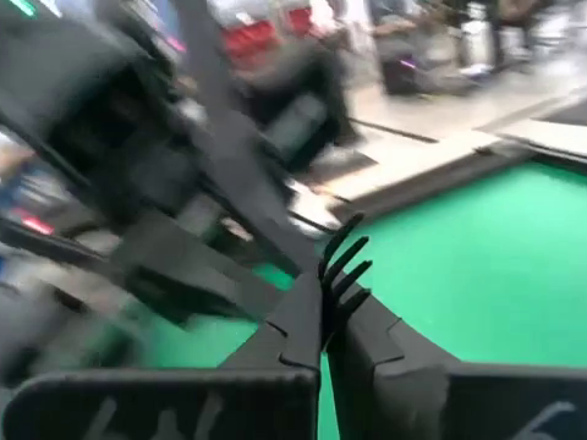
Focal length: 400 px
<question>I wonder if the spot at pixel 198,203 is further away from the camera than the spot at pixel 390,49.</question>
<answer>No</answer>
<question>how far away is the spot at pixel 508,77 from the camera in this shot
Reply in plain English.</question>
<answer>Roughly 13.0 feet from the viewpoint.</answer>
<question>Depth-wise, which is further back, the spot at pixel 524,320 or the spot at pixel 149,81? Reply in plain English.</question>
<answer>The more distant is the spot at pixel 524,320.</answer>
